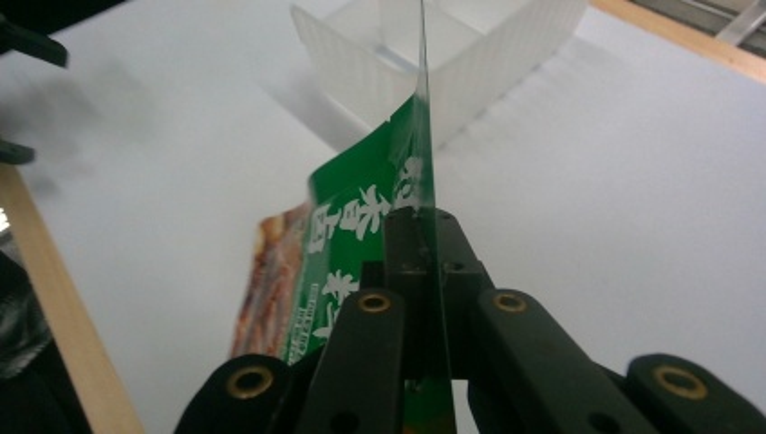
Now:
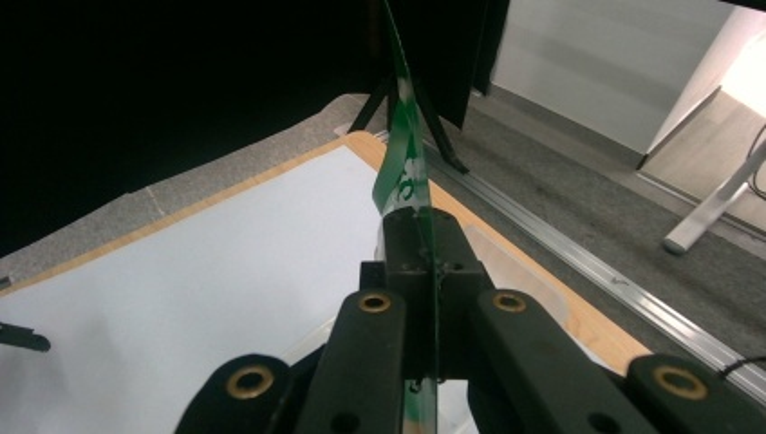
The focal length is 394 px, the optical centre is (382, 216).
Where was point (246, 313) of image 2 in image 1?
[265, 39]
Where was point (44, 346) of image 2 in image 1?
[61, 57]
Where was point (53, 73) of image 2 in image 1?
out of view
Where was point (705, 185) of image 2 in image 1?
out of view
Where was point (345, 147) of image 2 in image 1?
out of view
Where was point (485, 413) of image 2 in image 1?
on the gripper
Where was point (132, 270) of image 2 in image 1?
[137, 19]
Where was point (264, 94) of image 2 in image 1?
out of view
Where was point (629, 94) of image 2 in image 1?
out of view
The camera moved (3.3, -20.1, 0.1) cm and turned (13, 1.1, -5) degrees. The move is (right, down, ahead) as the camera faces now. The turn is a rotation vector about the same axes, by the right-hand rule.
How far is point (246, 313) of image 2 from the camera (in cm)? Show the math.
Same point in image 1: (265, 39)
Lens distortion: small
With the camera's turn undone = (265, 39) rotated by (-13, -1.1, 5) degrees = (277, 128)
Disparity in y = 128 - 313 = -185 px
Pixels from centre = 128 - 216 = -88 px
Depth = (focal length * move down - pixels from centre * move ahead) / disparity = (394 * (-20.1) - (-88) * 0.1) / (-185) = (-7919.4 - (-8.8)) / (-185) = -7910.6 / (-185) = 42.8 cm
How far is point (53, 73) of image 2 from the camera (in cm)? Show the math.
Same point in image 1: out of view, so can't triangulate
Depth ~ 89.6 cm
